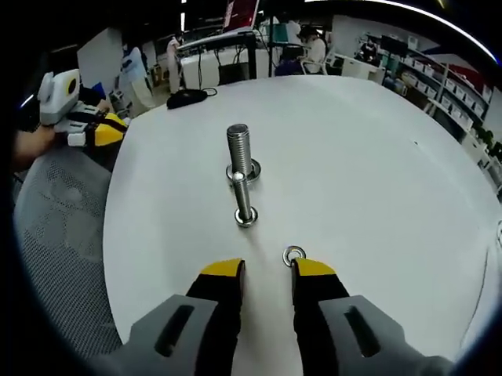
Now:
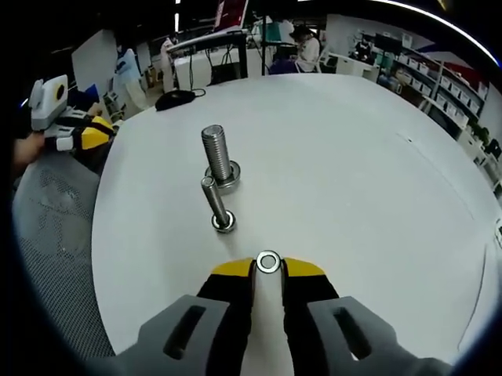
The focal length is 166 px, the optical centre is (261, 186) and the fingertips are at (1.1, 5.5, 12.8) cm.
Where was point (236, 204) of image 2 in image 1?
[256, 201]
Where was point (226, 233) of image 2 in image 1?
[248, 228]
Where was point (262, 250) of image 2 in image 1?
[287, 246]
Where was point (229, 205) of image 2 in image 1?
[249, 201]
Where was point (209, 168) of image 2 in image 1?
[231, 166]
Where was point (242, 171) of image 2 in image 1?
[261, 169]
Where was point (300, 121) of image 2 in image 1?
[313, 123]
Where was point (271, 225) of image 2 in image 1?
[290, 221]
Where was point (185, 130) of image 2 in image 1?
[198, 128]
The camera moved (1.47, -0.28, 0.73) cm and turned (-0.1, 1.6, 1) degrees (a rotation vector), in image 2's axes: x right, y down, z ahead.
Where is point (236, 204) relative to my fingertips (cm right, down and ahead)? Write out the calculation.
Same point in image 1: (256, 201)
Lens distortion: small
Corrected for the turn = (256, 201) rotated by (0.1, -1.6, -1) degrees = (252, 201)
Disparity in x = 252 − 236 = 16 px
Pixels from centre = 252 − 261 = -9 px
Depth = (focal length × move right − pixels from centre × move ahead) / disparity = (166 × 1.47 − (-9) × 0.73) / 16 = (244.02 − (-6.57)) / 16 = 250.59 / 16 = 15.7 cm
Right of the camera = (x − centre x) × depth / focal length = (236 − 261) × 15.7 / 166 = -2.4 cm
Down from the camera = (y − centre y) × depth / focal length = (204 − 186) × 15.7 / 166 = 1.7 cm
Offset = (right, down, depth) − fingertips = (-2.4, 1.7, 15.7) − (1.1, 5.5, 12.8) = (-3.5, -3.8, 2.9) cm
If I closed now, would that point be between the fingertips? no
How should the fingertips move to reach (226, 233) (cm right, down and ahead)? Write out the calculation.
Same point in image 1: (248, 228)
Lens distortion: too large to triangulate
Depth by eye ≈ 13.6 cm
Right of the camera ≈ -3.0 cm
Down from the camera ≈ 4.1 cm
Offset = (right, down, depth) − fingertips = (-3.0, 4.1, 13.6) − (1.1, 5.5, 12.8) = (-4.1, -1.4, 0.8) cm
If I closed now, would that point be between the fingertips? maybe
